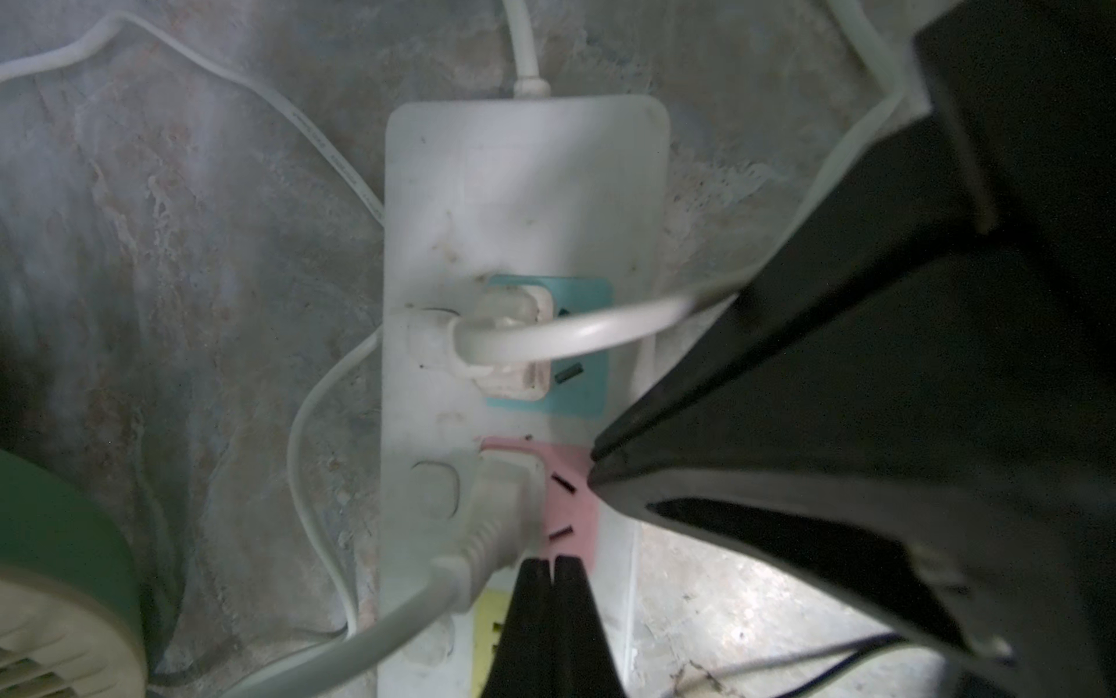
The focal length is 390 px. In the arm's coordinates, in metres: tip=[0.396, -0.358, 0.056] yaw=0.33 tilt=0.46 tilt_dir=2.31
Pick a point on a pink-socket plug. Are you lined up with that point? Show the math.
Pink-socket plug: pixel (504, 501)
Going straight down, the gripper lands at: (560, 549)
Error right in the image ~ -0.012 m
Error up in the image ~ 0.017 m
Image right, in the arm's axes = (cos(yaw), sin(yaw)) = (cos(0.33), sin(0.33)) = (0.946, 0.324)
Image up, in the arm's axes = (-sin(yaw), cos(yaw)) = (-0.324, 0.946)
Move = error right * image right + error up * image up = -0.012 * (0.946, 0.324) + 0.017 * (-0.324, 0.946) = (-0.017, 0.012) m
New position = tip + move = (0.396, -0.358) + (-0.017, 0.012) = (0.379, -0.346) m
Length of the move = sqrt((-0.017)**2 + 0.012**2) = 0.021 m
Lined up (within 0.02 m)? 0.021 >= 0.02, so no
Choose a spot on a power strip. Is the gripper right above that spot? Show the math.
Power strip: pixel (525, 182)
Going straight down, the gripper lands at: (560, 549)
Error right in the image ~ -0.010 m
Error up in the image ~ 0.093 m
Image right, in the arm's axes = (cos(yaw), sin(yaw)) = (cos(0.33), sin(0.33)) = (0.946, 0.324)
Image up, in the arm's axes = (-sin(yaw), cos(yaw)) = (-0.324, 0.946)
Move = error right * image right + error up * image up = -0.010 * (0.946, 0.324) + 0.093 * (-0.324, 0.946) = (-0.040, 0.085) m
New position = tip + move = (0.396, -0.358) + (-0.040, 0.085) = (0.356, -0.273) m
Length of the move = sqrt((-0.040)**2 + 0.085**2) = 0.094 m
Lined up (within 0.02 m)? 0.094 >= 0.02, so no
